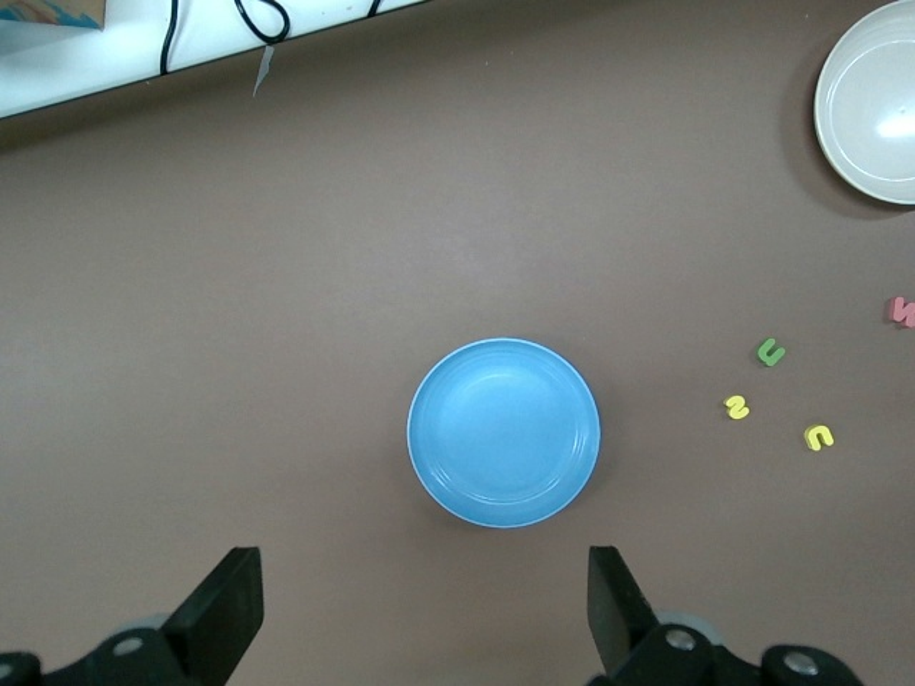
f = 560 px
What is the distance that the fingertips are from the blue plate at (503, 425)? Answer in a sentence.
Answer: The distance from the fingertips to the blue plate is 427 mm.
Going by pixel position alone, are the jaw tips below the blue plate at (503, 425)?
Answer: Yes.
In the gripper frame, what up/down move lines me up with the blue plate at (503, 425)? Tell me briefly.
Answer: Go 55 mm down.
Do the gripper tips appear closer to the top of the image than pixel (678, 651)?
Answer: Yes.
